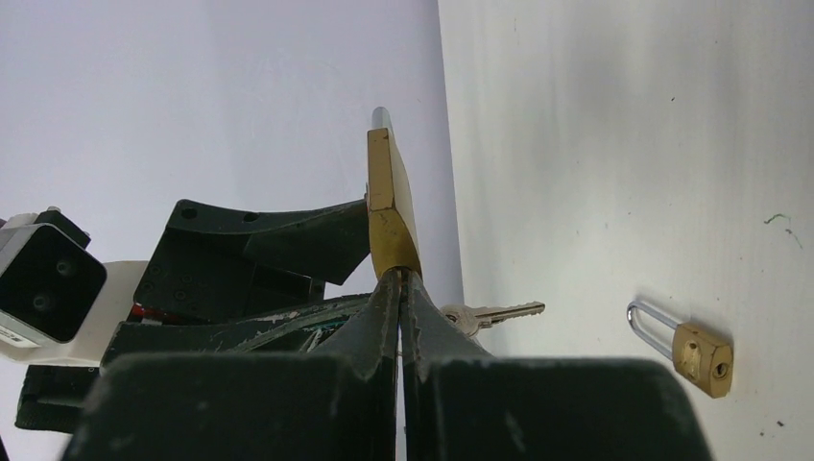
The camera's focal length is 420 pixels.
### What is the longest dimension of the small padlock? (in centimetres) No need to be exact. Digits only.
7

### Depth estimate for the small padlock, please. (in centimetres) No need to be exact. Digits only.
21

